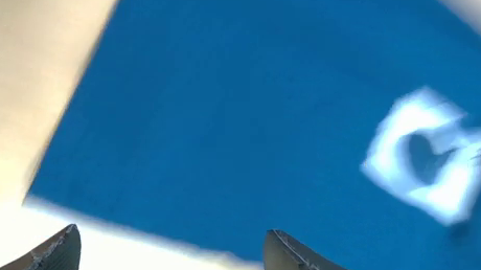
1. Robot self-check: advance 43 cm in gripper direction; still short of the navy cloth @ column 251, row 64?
no
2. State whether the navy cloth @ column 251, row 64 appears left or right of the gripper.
right
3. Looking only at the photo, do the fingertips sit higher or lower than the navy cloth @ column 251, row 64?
lower
